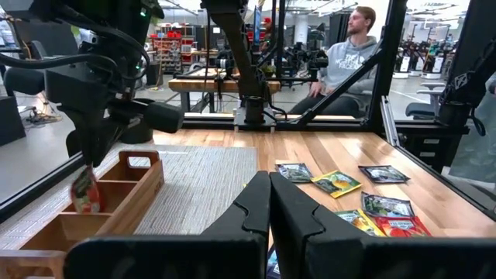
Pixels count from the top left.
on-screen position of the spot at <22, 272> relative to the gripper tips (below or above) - below
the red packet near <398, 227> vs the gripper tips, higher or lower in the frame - lower
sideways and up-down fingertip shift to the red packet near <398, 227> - right 20.1cm; down 18.0cm
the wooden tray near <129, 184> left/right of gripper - left
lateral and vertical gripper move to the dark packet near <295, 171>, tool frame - right 8.3cm; down 17.9cm
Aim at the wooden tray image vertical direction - down
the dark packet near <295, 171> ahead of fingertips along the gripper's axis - 36.8cm
